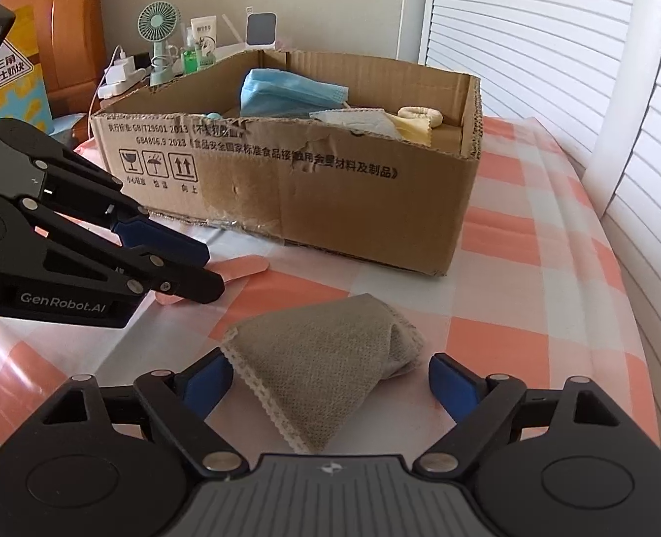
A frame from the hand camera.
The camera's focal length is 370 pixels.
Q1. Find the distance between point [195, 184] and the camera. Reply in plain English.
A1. The depth of point [195, 184] is 20.9 cm.

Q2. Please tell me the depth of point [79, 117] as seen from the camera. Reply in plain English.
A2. In camera coordinates, point [79, 117] has a depth of 65.0 cm.

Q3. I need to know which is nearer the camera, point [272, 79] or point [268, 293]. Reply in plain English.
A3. Of point [268, 293] and point [272, 79], the one nearer the lens is point [268, 293].

